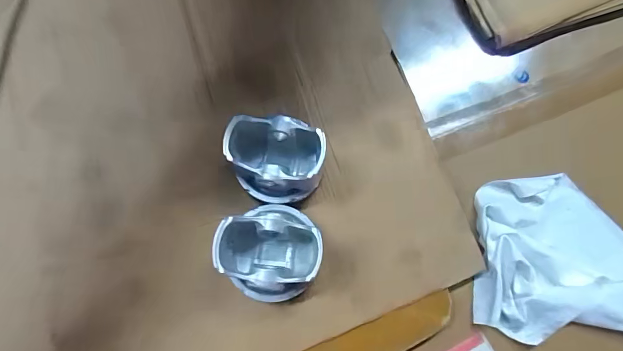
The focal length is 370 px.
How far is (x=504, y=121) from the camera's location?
0.395 m

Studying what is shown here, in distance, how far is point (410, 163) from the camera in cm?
35.5

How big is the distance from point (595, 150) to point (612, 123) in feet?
0.117

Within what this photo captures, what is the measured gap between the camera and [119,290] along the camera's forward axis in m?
0.319

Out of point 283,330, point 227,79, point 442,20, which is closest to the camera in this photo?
point 283,330

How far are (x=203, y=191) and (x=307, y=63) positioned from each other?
0.169 meters

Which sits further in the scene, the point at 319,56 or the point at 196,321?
the point at 319,56

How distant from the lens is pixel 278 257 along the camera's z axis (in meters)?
0.317

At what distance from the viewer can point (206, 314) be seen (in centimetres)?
32.0

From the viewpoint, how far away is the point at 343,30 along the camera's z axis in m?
0.402

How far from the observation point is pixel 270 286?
0.917ft

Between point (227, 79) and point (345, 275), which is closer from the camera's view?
point (345, 275)

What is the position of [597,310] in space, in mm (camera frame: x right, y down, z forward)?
(256, 121, 309)

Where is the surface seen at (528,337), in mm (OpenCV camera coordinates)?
(196, 146, 314)

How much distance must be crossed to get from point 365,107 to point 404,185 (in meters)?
0.087

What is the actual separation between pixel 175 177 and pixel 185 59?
4.77 inches

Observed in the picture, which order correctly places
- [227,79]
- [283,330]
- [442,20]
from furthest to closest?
1. [442,20]
2. [227,79]
3. [283,330]

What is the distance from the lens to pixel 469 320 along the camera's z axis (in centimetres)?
32.5

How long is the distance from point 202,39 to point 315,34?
4.61 inches

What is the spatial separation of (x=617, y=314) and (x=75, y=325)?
1.514 feet

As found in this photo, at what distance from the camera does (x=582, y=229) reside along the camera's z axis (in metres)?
0.346

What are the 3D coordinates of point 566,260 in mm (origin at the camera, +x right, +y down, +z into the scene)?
(241, 80, 330)

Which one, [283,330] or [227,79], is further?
[227,79]
